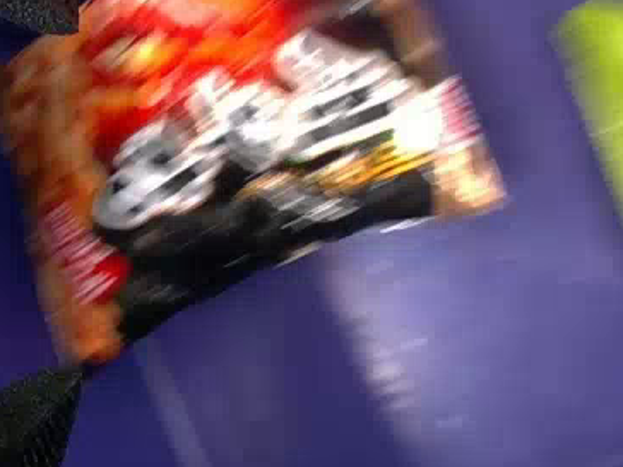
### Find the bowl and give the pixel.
not in frame

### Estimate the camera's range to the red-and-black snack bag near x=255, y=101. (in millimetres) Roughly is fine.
267

